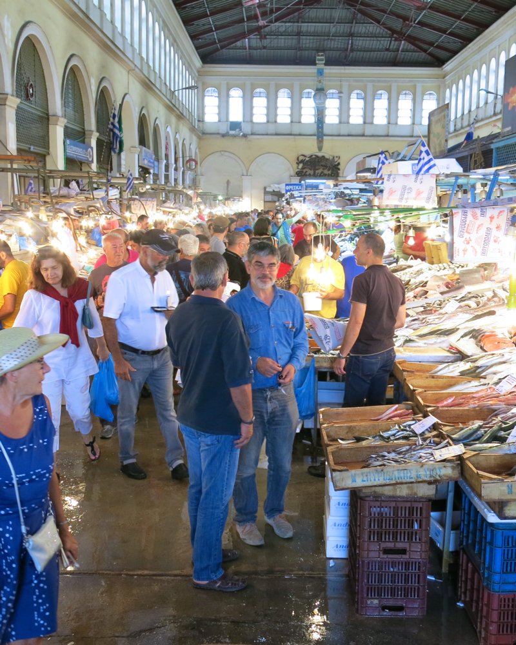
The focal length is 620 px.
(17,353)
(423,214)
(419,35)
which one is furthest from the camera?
(419,35)

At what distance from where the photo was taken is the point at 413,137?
42031mm

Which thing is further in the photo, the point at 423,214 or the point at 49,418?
the point at 423,214

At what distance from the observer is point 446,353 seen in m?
5.76

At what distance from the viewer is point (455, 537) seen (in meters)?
3.74

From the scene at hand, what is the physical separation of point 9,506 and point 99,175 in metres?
10.2

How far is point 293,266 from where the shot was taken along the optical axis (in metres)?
8.87

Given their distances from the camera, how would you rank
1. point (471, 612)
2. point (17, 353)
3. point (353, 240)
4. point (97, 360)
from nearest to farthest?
1. point (17, 353)
2. point (471, 612)
3. point (97, 360)
4. point (353, 240)

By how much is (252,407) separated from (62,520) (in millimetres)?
1303

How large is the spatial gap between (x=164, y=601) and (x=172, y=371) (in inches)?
77.4

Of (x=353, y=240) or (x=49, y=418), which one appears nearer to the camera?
(x=49, y=418)

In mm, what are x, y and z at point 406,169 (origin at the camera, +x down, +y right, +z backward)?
(-2421, 2350, -9859)

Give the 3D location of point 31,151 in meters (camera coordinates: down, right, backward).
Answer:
(-3.80, -5.03, -13.85)

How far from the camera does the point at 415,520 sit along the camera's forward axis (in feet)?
10.8

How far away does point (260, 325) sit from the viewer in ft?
12.5

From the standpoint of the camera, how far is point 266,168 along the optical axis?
42.6m

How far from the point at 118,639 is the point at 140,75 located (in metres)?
23.0

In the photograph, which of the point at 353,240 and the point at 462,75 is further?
the point at 462,75

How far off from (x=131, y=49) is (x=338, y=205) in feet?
47.9

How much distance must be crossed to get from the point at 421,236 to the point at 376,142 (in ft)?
105

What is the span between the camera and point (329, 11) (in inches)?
1369

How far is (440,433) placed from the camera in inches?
145

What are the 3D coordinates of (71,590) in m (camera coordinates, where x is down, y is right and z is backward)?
(1.49, -1.04, -3.48)
